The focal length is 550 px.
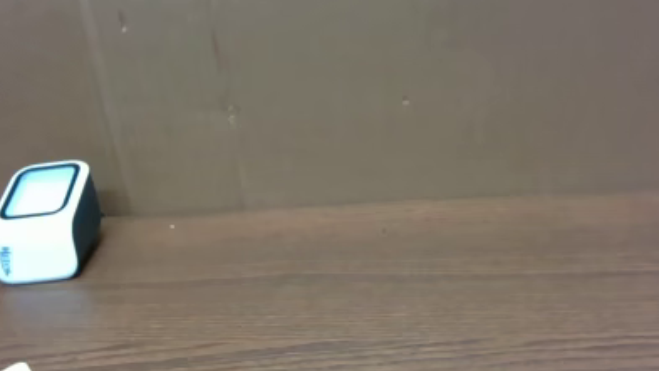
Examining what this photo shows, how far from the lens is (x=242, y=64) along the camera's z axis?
58.7 cm

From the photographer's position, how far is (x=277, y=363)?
38.3cm

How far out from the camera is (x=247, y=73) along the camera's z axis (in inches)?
23.23

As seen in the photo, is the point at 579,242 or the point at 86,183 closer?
the point at 579,242

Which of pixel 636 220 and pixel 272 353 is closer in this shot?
pixel 272 353

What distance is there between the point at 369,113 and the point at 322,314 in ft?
0.81

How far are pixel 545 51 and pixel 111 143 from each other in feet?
1.58

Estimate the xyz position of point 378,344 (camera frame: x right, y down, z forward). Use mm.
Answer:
(35, 116, 393)

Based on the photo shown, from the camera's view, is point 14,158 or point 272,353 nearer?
point 272,353

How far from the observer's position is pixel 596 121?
22.90 inches

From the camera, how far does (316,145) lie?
61.4 cm

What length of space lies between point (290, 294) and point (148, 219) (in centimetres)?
26.9

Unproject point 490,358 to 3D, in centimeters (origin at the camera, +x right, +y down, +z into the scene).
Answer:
(10.9, 11.8, 37.1)

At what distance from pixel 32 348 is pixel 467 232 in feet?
1.34

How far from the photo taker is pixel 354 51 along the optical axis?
573 mm

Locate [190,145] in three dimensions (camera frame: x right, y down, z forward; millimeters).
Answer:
(-162, -46, 627)

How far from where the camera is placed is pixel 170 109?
0.61 m

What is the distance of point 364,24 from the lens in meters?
0.56

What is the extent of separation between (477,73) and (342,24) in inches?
5.69

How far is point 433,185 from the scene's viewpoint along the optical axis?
24.47 inches

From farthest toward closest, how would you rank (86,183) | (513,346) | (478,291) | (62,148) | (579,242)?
(62,148)
(86,183)
(579,242)
(478,291)
(513,346)

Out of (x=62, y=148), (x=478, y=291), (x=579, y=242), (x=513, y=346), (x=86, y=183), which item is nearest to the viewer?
(x=513, y=346)

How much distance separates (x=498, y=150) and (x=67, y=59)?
48.5 centimetres
